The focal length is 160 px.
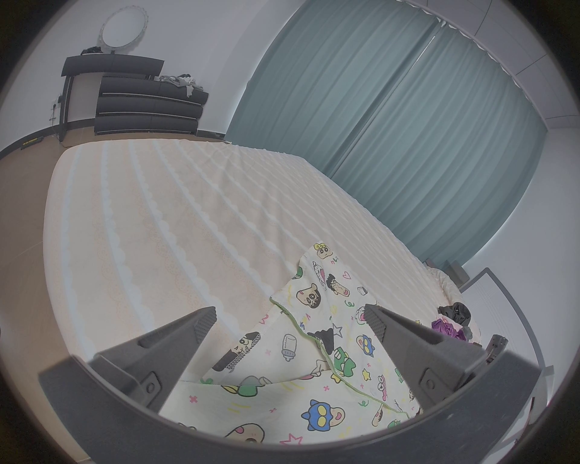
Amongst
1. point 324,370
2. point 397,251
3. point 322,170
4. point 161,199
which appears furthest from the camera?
point 322,170

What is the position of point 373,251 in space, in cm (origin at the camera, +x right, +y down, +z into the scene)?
(34.0, 7.9, 58.7)

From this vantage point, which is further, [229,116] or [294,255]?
[229,116]

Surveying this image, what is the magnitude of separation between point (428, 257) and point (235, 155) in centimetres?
197.0

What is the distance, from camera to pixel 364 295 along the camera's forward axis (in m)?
0.326

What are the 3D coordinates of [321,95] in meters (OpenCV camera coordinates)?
(0.322, -1.346, 1.228)

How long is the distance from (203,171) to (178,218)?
0.195 meters

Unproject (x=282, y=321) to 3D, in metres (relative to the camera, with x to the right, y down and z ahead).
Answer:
(-0.009, 0.123, 0.198)

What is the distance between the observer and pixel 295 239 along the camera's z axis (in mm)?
364

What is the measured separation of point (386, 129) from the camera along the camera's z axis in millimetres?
1103

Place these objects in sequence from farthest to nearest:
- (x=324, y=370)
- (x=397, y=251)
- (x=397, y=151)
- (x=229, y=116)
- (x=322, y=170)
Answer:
(x=229, y=116) > (x=322, y=170) > (x=397, y=151) > (x=397, y=251) > (x=324, y=370)

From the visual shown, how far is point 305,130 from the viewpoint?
1431mm

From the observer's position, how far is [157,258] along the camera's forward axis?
0.167m

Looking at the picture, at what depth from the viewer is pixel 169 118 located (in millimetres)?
1180

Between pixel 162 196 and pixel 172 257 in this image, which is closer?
pixel 172 257

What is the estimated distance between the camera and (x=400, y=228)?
131.5 centimetres

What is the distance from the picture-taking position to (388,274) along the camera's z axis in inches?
20.01

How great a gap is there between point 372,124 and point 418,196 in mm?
782

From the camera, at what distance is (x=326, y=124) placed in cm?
132.2

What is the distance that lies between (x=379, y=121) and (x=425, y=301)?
1.435 metres

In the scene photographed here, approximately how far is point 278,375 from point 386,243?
0.852 meters

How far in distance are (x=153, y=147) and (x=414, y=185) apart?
1731 mm

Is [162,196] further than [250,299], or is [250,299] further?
[162,196]
